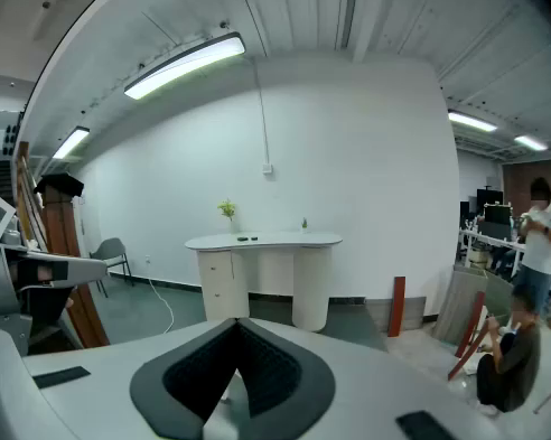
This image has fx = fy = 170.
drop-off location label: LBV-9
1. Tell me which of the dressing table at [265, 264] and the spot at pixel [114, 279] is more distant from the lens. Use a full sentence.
Seen from the camera, of the dressing table at [265, 264] and the spot at pixel [114, 279] the further one is the spot at pixel [114, 279].
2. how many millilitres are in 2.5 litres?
There are 2500 millilitres in 2.5 litres.
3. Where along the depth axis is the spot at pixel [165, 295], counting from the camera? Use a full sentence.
Looking through the camera, the spot at pixel [165, 295] is about 1.62 metres away.
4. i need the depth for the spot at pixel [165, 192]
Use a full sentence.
Looking through the camera, the spot at pixel [165, 192] is about 1.67 metres away.
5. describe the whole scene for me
It's an indoor workspace with white walls, a white ceiling and long strip lights, seen through a wide-angle lens. A white desk with drawers and a small plant stands against the far wall, with a grey chair off to its left. On the right, one person stands and another is low to the floor near some reddish-brown boards, with more desks and monitors behind them.
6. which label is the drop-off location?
LBV-9
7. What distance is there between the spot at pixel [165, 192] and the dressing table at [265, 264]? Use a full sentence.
Taking depth into account, the spot at pixel [165, 192] and the dressing table at [265, 264] are 1.39 metres apart.
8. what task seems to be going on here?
Unclear, maybe room setup or assembly
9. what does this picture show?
A wide-angle view of a white-walled room with a white curved-top desk against the wall, a chair to the left, and two people on the right.
